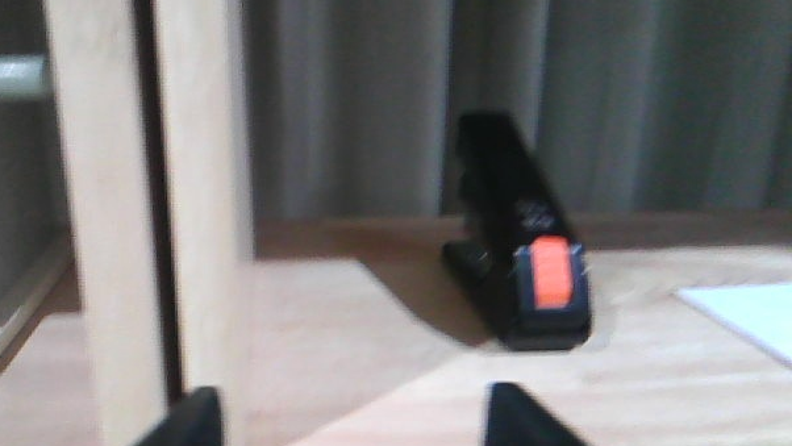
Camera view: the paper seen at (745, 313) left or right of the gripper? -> The answer is right.
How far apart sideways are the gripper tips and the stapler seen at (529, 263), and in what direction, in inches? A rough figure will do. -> That's 3in to the right.
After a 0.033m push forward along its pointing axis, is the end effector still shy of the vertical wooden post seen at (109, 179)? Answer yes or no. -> Yes
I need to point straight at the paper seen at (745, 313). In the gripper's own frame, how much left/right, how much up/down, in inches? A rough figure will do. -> Shift 8in to the right and 3in down.
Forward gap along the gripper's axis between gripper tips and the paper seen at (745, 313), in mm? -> Approximately 207mm.
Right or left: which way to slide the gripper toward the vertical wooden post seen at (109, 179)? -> Left, as far as I can tell.
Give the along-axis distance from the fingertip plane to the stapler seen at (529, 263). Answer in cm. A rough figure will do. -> About 17cm along the axis.
